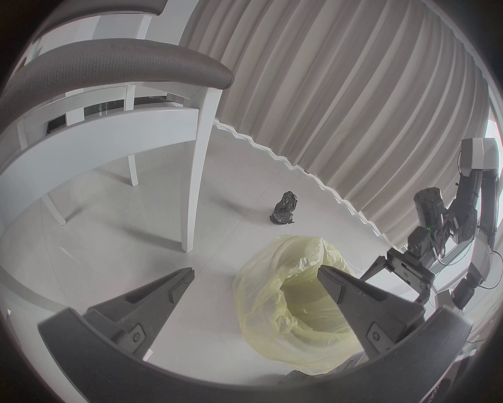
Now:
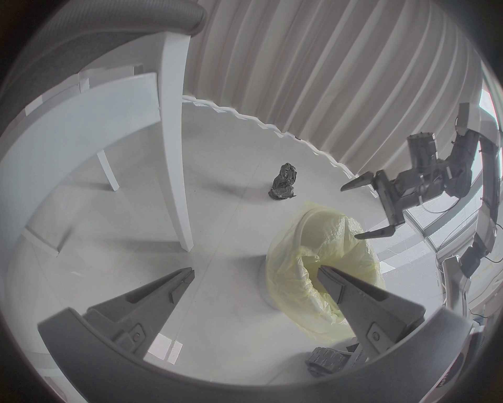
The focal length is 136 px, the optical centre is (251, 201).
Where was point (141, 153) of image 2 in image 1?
[163, 160]
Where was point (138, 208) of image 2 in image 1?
[151, 206]
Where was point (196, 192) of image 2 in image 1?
[205, 204]
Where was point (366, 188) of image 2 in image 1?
[369, 226]
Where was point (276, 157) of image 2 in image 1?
[284, 186]
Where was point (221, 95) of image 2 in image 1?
[241, 123]
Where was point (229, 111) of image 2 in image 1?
[246, 139]
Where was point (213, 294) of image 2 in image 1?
[200, 296]
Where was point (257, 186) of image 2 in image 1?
[260, 209]
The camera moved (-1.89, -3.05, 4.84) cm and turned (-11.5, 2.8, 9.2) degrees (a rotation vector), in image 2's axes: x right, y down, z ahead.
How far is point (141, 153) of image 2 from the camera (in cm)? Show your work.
Same point in image 1: (163, 160)
Lens distortion: too large to triangulate
Estimated depth ≈ 50.9 cm
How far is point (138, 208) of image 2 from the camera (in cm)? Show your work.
Same point in image 1: (151, 206)
Lens distortion: too large to triangulate
Estimated depth ≈ 37.7 cm
